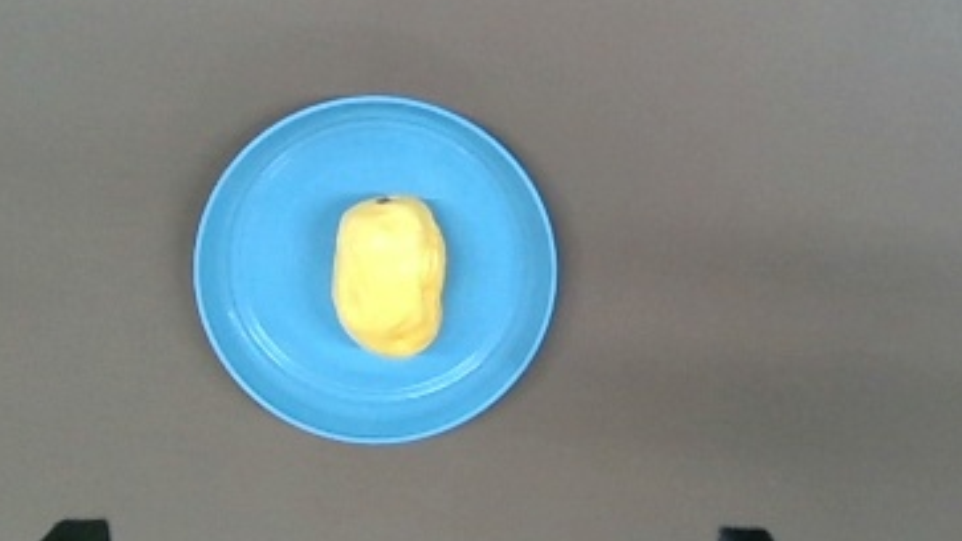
Operator: how wide the light-blue plate is in inches? Digits only.
Robot: 7.9
Operator: With the gripper opened to 1.1 inches, will the yellow potato fit between the fingers? Yes or no?
Robot: No.
Operator: The yellow potato, length end to end in inches? Digits only.
Robot: 3.4
Operator: the depth at the light-blue plate in inches? Digits only.
Robot: 22.4
Operator: What's the camera depth reading for the yellow potato in inches? Digits only.
Robot: 21.1
